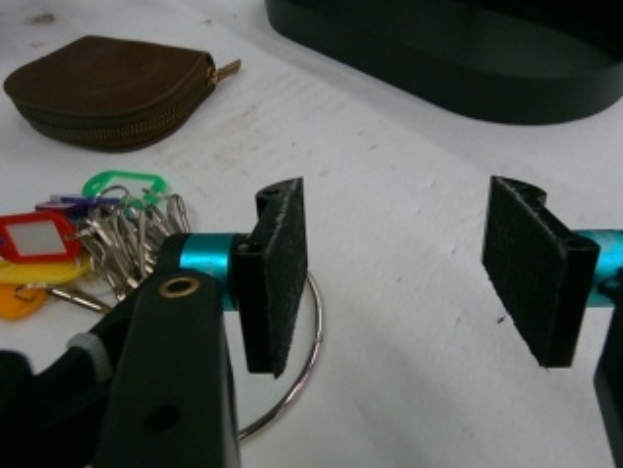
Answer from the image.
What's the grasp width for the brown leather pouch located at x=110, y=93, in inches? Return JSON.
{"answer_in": 4.3}
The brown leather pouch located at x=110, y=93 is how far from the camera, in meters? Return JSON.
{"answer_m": 0.237}
